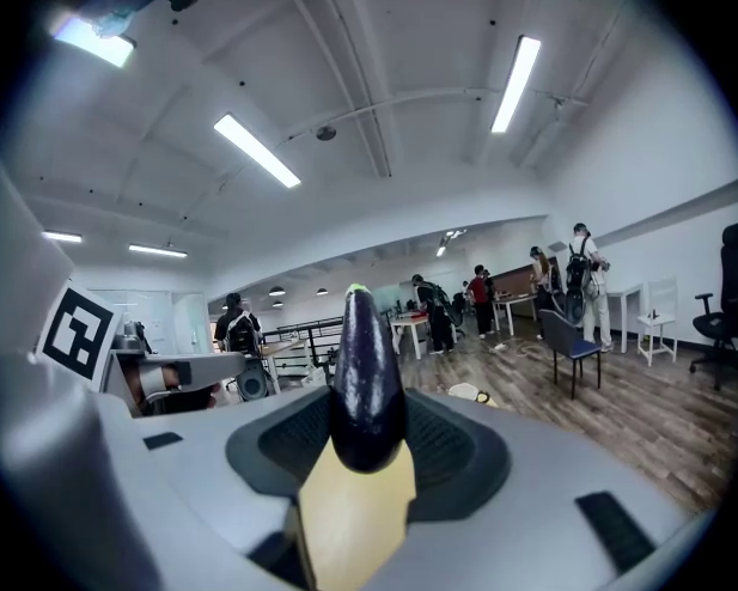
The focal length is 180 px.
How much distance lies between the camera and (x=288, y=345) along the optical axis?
2704 mm

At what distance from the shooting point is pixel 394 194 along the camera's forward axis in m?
3.016

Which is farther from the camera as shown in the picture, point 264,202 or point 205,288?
point 205,288

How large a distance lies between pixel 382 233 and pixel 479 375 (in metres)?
2.646

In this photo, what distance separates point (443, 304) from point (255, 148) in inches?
145.23

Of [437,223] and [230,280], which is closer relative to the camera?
[437,223]

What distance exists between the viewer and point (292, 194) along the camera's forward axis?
3.258 meters

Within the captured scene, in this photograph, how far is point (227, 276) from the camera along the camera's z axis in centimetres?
383.1

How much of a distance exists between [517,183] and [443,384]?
3.756 metres

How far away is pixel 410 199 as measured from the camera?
2.949 meters

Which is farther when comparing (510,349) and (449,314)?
(449,314)

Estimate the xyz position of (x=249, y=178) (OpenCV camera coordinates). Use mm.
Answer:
(-2099, -2054, 2521)

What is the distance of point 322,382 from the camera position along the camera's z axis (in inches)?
104.16

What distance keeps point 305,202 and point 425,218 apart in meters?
2.375

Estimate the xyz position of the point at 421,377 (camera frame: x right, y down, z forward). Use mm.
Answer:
(763, 1191, 2425)

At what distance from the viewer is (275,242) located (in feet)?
11.534

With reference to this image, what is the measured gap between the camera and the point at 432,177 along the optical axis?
2873mm

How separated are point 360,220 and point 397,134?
60.50 inches

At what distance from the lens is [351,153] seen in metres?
2.521

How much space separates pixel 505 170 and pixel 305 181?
3820mm

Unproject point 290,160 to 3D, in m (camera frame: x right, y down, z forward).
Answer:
(-1.280, -2.182, 2.406)
